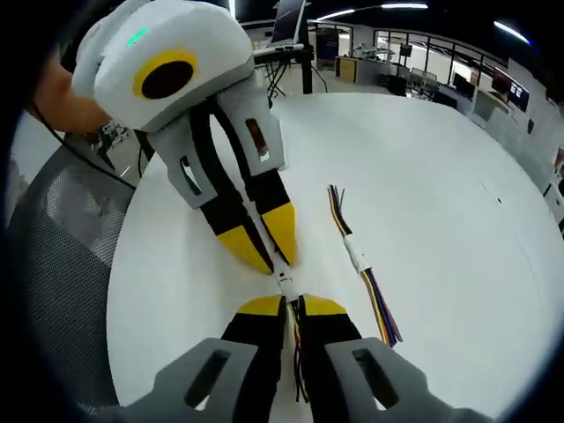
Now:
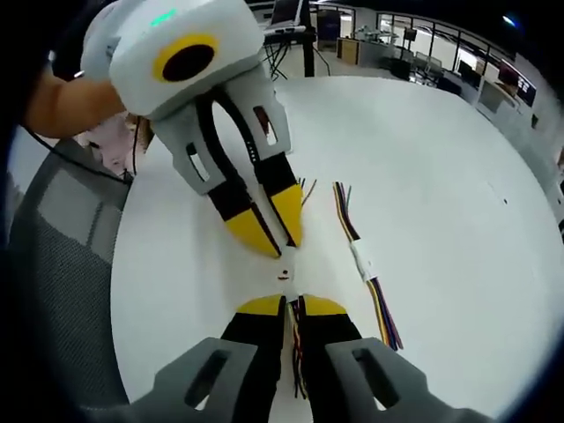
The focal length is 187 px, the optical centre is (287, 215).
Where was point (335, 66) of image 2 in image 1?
[332, 84]
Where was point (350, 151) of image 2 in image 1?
[344, 159]
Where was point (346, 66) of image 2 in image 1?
[344, 84]
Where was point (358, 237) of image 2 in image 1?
[350, 232]
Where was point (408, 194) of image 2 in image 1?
[400, 196]
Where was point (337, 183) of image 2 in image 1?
[332, 186]
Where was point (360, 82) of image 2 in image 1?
[356, 97]
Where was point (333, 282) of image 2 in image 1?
[328, 276]
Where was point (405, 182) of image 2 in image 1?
[397, 186]
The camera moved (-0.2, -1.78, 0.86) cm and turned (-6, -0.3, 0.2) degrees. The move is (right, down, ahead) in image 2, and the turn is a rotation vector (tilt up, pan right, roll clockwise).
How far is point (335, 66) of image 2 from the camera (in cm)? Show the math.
Same point in image 1: (332, 84)
Lens distortion: too large to triangulate
Estimated depth ≈ 259.1 cm
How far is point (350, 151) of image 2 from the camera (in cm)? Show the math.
Same point in image 1: (344, 159)
Lens distortion: too large to triangulate
Estimated depth ≈ 21.1 cm
